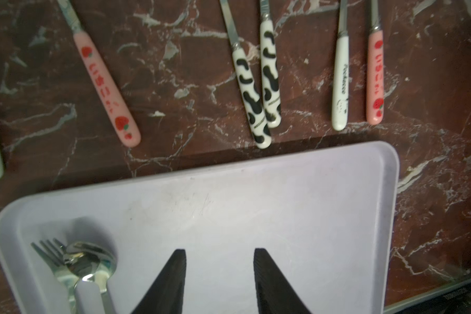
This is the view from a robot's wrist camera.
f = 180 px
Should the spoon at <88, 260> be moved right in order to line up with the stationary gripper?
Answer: yes
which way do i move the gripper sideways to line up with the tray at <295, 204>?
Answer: right
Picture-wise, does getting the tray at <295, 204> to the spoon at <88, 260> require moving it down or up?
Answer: down
